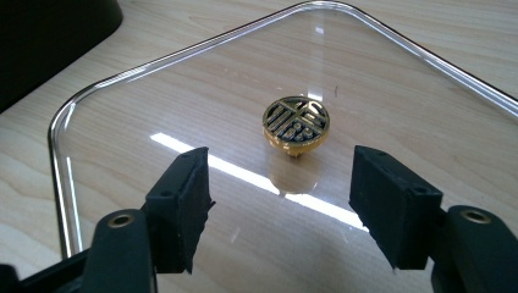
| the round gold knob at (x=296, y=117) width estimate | 31 millimetres |
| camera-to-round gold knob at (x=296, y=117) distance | 130 millimetres |
